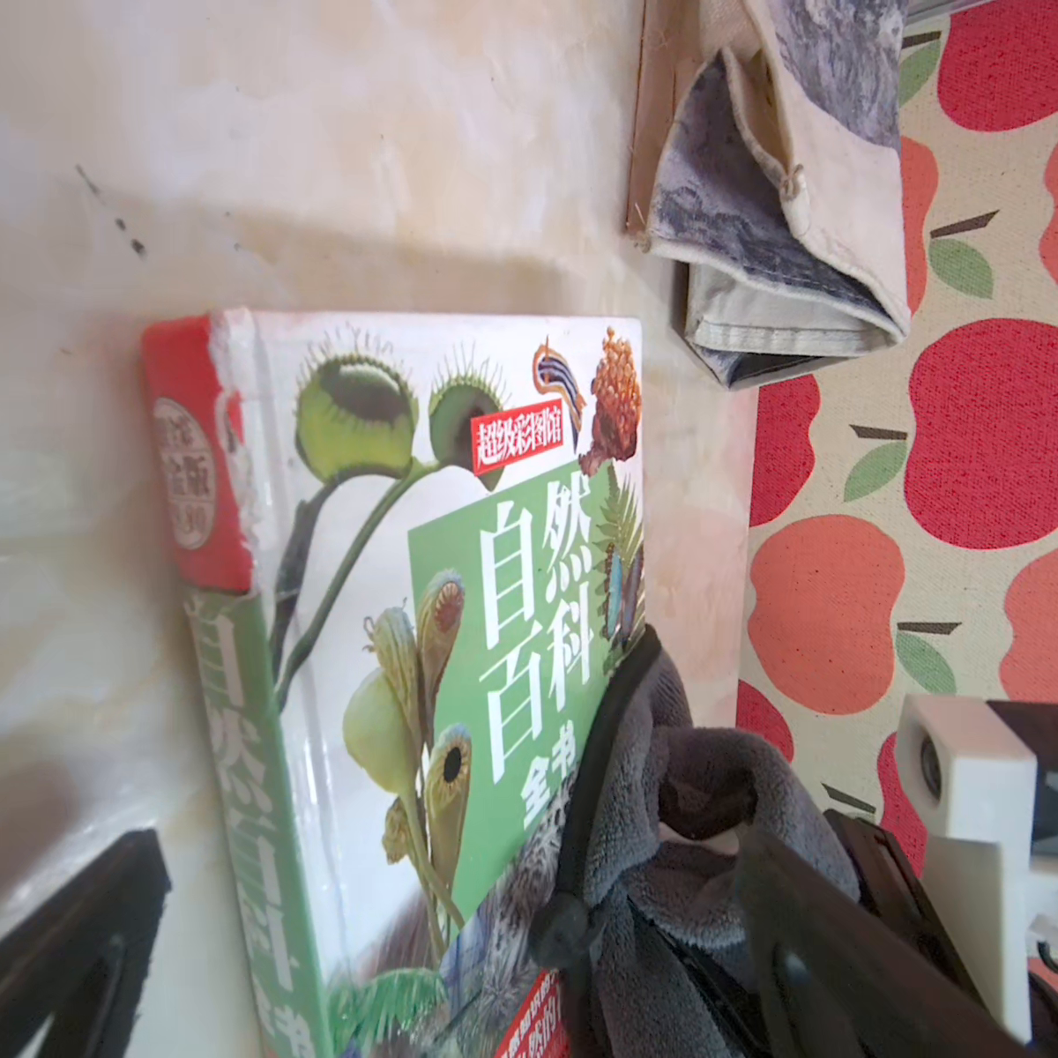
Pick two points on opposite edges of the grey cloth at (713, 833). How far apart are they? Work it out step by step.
Physical size ≈ 9.3 cm
Opposite edges: (594, 982), (778, 752)
Size in pixels = √((778 - 594)² + (982 - 752)²) = 295 px
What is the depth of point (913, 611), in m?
0.553
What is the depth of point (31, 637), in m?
0.093
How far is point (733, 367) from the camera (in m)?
0.425
